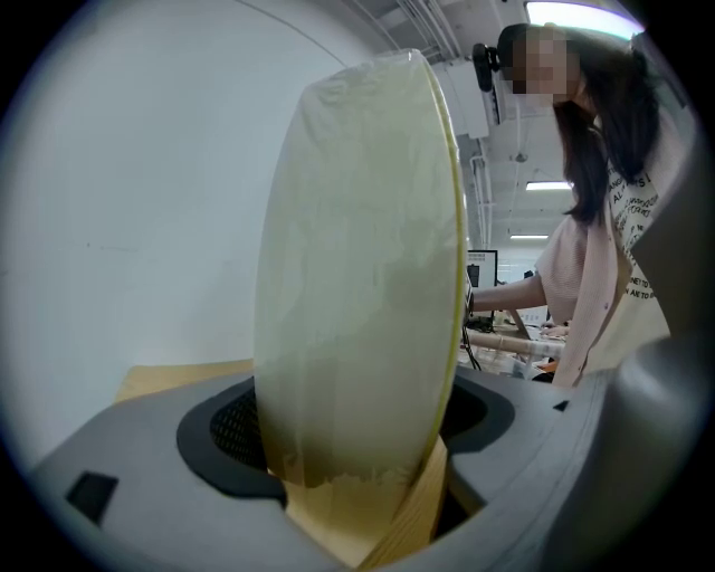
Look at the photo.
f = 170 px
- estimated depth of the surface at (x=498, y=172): 258.0 cm
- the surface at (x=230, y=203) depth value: 34.3 cm
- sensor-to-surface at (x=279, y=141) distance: 40.1 cm
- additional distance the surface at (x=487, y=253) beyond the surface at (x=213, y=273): 52.2 cm
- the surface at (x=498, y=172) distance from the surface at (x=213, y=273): 471.7 cm
